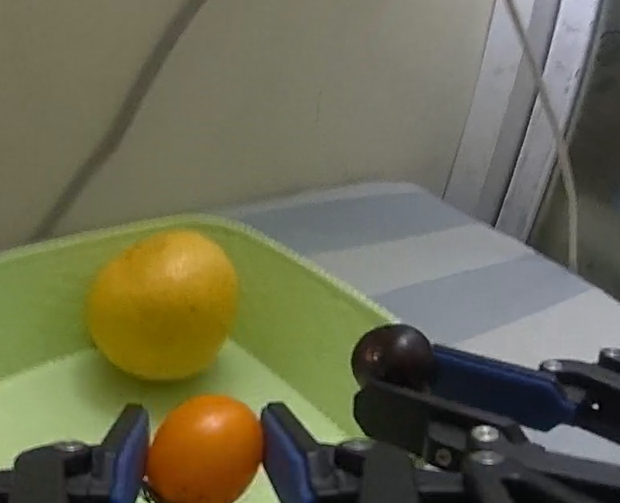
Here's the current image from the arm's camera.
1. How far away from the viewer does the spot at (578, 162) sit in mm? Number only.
574
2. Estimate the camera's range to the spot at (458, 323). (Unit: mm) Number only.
349
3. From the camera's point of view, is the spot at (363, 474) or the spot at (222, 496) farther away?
spot at (222, 496)
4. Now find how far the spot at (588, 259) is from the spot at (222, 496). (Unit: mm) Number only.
560
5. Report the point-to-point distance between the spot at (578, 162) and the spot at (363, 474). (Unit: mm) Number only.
562
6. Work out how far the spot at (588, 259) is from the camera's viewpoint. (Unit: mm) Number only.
588
